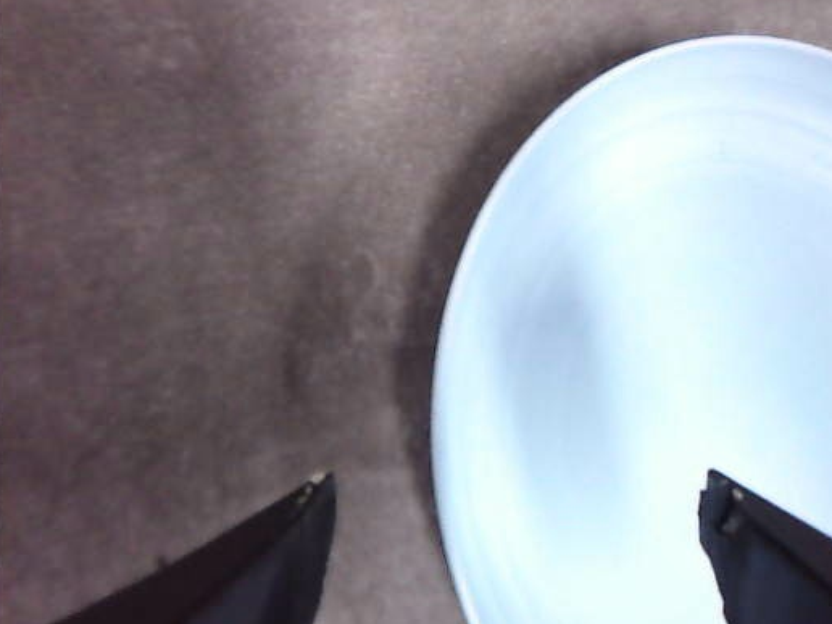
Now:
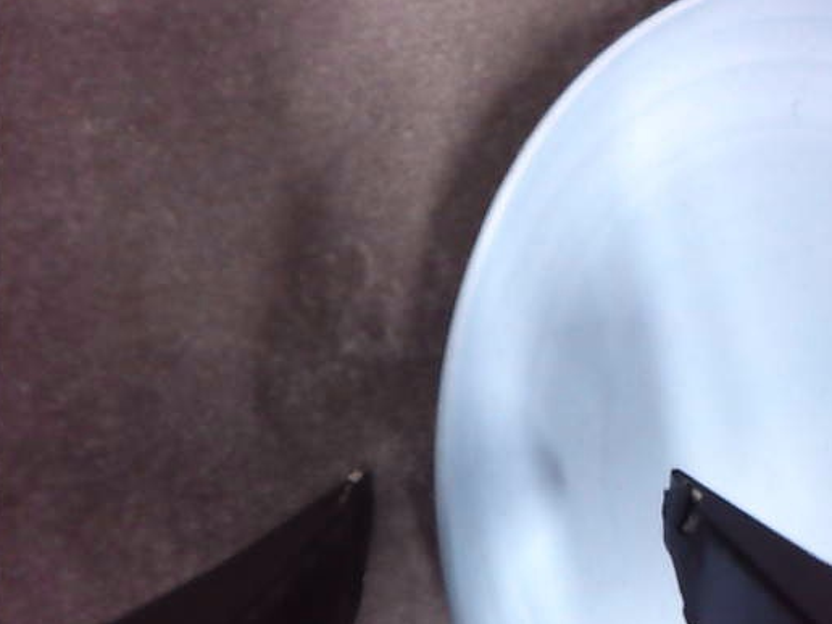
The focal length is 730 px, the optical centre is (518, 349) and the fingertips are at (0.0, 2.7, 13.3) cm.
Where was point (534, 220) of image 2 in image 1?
[510, 235]
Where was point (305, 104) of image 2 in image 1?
[326, 141]
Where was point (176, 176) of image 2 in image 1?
[224, 198]
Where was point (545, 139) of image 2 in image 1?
[518, 170]
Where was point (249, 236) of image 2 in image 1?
[281, 245]
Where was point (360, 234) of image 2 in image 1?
[368, 245]
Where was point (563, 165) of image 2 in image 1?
[532, 191]
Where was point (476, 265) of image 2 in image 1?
[462, 272]
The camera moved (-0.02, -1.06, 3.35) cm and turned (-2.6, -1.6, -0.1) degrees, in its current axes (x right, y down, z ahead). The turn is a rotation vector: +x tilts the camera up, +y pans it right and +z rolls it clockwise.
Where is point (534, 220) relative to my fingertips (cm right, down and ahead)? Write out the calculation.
In image 1: (510, 235)
Lens distortion: small
Without the rotation = (510, 235) rotated by (2.6, 1.6, 0.1) degrees = (531, 201)
Disparity in y = 201 - 220 = -19 px
Pixels from centre = 201 - 349 = -148 px
Depth = (focal length · move down - pixels from centre · move ahead) / disparity = (730 · (-1.06) - (-148) · 3.35) / (-19) = (-773.8 - (-495.8)) / (-19) = -278 / (-19) = 14.6 cm
Right of the camera = (x - centre x) · depth / focal length = (534 - 518) · 14.6 / 730 = 0.3 cm
Down from the camera = (y - centre y) · depth / focal length = (220 - 349) · 14.6 / 730 = -2.6 cm
From the fingertips = (right, down, depth) - fingertips = (0.3, -2.6, 14.6) - (0.0, 2.7, 13.3) = (0.3, -5.3, 1.3) cm
If I closed now, would that point be between the fingertips? no
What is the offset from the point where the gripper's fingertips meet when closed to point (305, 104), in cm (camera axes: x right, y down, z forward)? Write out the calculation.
In image 1: (326, 141)
Lens distortion: small
Without the rotation = (326, 141) rotated by (2.6, 1.6, 0.1) degrees = (346, 106)
Disparity in x = 346 - 305 = 41 px
Pixels from centre = 346 - 518 = -172 px
Depth = (focal length · move right - pixels from centre · move ahead) / disparity = (730 · (-0.02) - (-172) · 3.35) / 41 = (-14.6 - (-576.2)) / 41 = 561.6 / 41 = 13.7 cm
Right of the camera = (x - centre x) · depth / focal length = (305 - 518) · 13.7 / 730 = -4.0 cm
Down from the camera = (y - centre y) · depth / focal length = (104 - 349) · 13.7 / 730 = -4.6 cm
From the fingertips = (right, down, depth) - fingertips = (-4.0, -4.6, 13.7) - (0.0, 2.7, 13.3) = (-4.0, -7.3, 0.4) cm
If I closed now, would that point be between the fingertips? no
